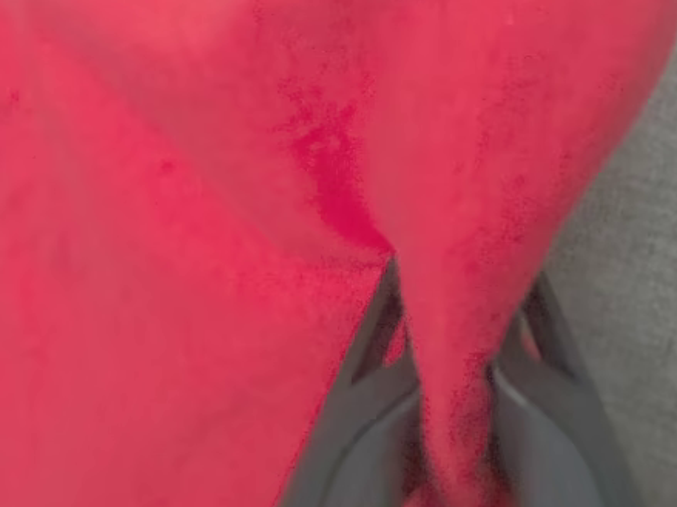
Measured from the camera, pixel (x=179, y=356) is 139 millimetres away.
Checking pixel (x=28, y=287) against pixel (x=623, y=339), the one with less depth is pixel (x=623, y=339).
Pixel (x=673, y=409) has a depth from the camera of 110 millimetres.
